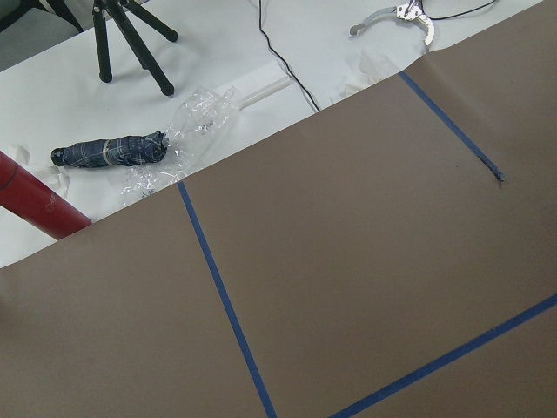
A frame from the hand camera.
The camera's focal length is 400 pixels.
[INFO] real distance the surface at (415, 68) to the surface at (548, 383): 48.1cm.
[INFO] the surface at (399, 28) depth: 85.9cm.
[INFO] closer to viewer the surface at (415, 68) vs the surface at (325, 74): The surface at (415, 68).
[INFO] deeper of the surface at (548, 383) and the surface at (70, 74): The surface at (70, 74).
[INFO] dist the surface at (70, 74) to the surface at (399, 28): 78.4cm.
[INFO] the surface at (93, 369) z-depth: 52.4cm.
